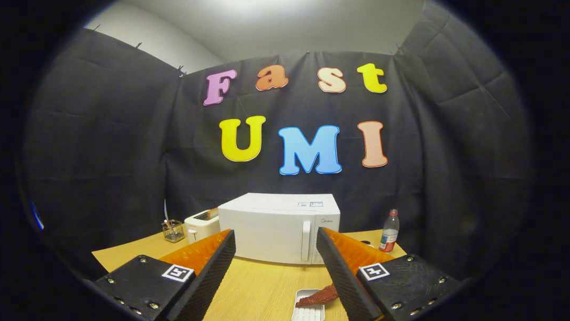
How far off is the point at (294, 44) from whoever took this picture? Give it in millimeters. 2074mm
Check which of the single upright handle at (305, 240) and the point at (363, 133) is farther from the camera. the point at (363, 133)
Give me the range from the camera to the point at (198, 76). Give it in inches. 46in
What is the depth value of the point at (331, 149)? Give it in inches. 37in
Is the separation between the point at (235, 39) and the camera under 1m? no
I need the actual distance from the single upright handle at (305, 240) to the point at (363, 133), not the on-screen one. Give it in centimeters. 76cm
